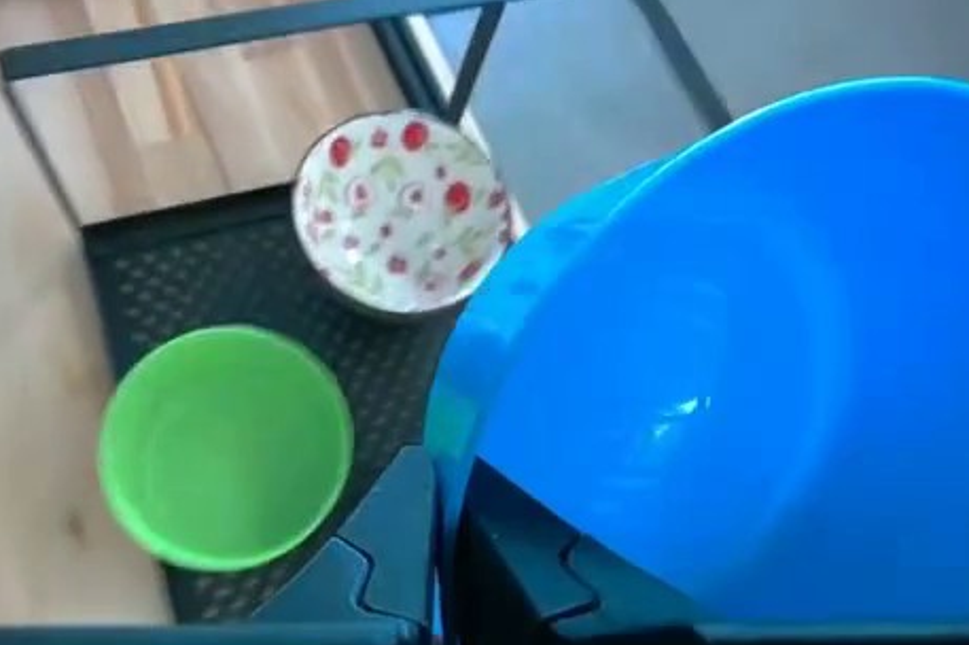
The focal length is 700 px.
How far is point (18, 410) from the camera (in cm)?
37.8
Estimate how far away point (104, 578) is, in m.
0.36
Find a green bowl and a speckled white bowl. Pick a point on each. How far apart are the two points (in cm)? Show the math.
Green bowl: at (225, 431), depth ≈ 38.2 cm
Speckled white bowl: at (399, 194), depth ≈ 42.0 cm
Offset across the image ≈ 17.0 cm
Depth offset = 42.0 - 38.2 = 3.8 cm
Straight-line distance = sqrt(offset across the image^2 + depth offset^2) = sqrt(17.0^2 + 3.8^2) = 17.4 cm
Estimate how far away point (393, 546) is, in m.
0.07
